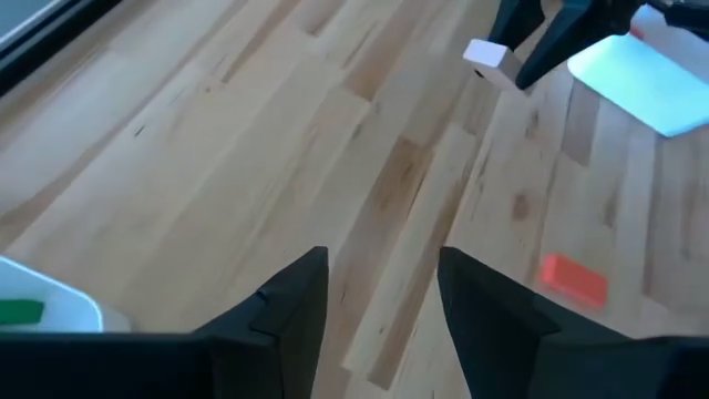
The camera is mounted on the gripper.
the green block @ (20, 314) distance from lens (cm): 24.3
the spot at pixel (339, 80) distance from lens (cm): 39.6
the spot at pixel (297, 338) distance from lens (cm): 6.4
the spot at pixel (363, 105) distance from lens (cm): 39.1
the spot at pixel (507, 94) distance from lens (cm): 44.8
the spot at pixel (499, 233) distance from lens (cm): 37.1
